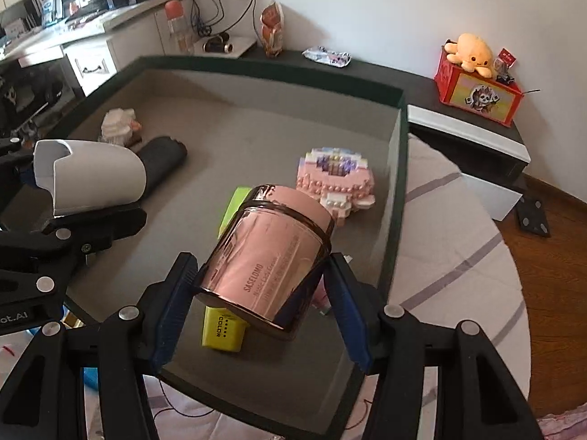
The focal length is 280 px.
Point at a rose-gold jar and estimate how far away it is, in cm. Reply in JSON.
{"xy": [262, 272], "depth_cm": 9.0}
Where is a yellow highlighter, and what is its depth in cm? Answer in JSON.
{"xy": [224, 329], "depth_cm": 13.2}
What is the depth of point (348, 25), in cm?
95.0
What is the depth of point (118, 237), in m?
0.126
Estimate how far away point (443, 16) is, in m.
0.738
